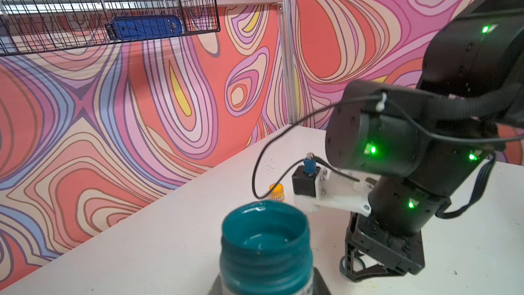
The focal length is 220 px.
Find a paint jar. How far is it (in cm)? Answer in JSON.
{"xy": [280, 229], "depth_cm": 8.8}
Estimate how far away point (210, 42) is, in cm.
67.8
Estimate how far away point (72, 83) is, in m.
0.47
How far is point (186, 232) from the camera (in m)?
0.49
